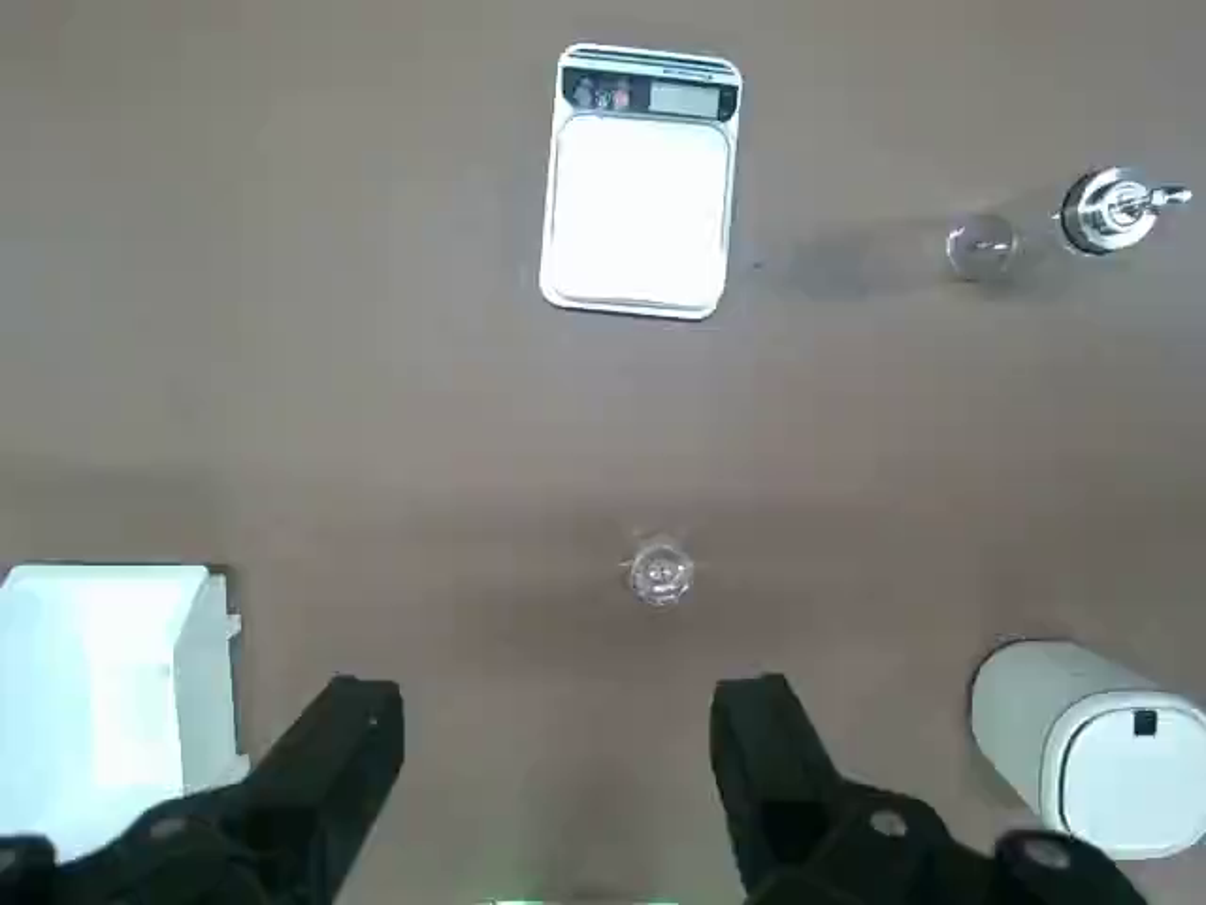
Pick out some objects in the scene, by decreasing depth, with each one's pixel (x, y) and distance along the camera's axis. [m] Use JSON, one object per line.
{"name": "small clear glass", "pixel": [660, 574], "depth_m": 0.629}
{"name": "white plastic box", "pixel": [117, 692], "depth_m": 0.603}
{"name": "small clear glass", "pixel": [980, 247], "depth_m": 0.595}
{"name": "white digital scale", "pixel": [641, 176], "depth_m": 0.573}
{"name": "white plastic box", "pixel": [1108, 758], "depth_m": 0.538}

